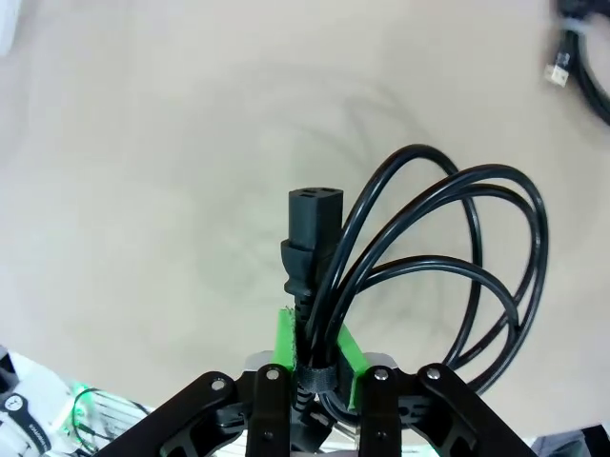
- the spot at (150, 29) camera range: 19.9 cm.
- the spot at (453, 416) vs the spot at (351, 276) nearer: The spot at (453, 416).
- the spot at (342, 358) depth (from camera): 12.3 cm.
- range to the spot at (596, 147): 19.2 cm.
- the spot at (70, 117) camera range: 22.4 cm.
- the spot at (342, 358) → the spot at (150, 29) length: 24.2 cm.
